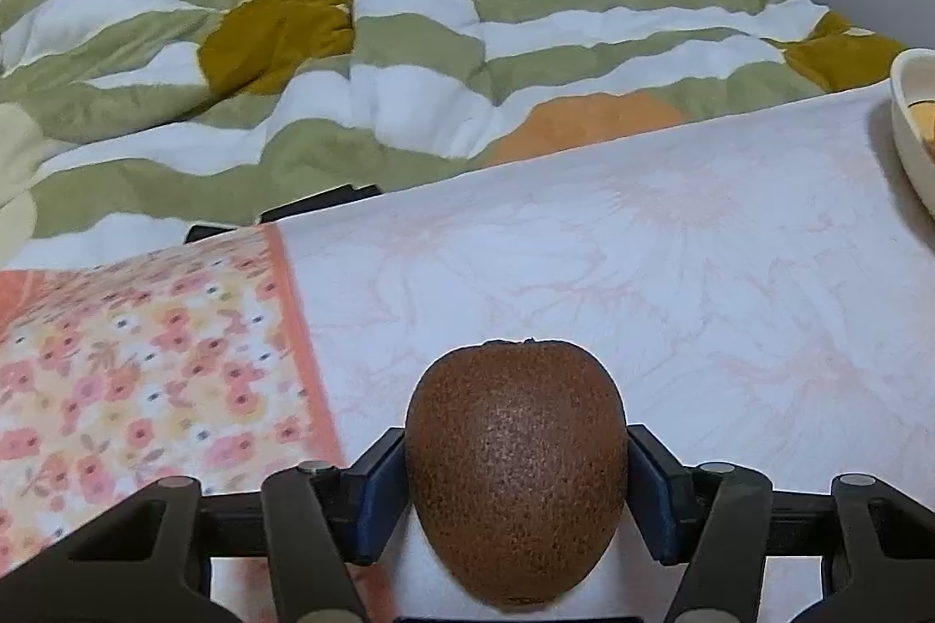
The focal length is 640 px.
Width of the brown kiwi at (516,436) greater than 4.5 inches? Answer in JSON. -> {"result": false}
